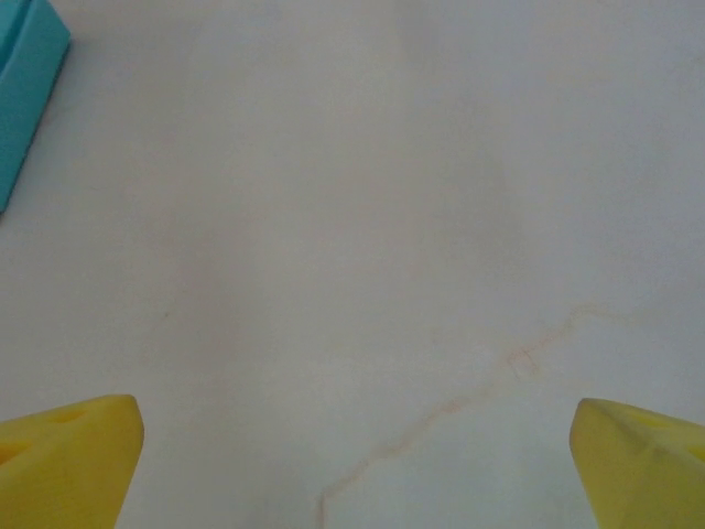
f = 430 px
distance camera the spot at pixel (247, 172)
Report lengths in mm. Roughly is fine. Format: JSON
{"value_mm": 194}

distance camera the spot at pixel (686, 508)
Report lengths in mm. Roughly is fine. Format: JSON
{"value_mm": 64}

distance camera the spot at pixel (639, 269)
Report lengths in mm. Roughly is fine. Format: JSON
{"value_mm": 144}

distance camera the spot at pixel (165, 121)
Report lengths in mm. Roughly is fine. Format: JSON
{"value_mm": 220}

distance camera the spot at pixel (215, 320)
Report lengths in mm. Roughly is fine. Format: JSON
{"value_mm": 166}

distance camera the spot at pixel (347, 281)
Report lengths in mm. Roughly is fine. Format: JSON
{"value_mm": 162}

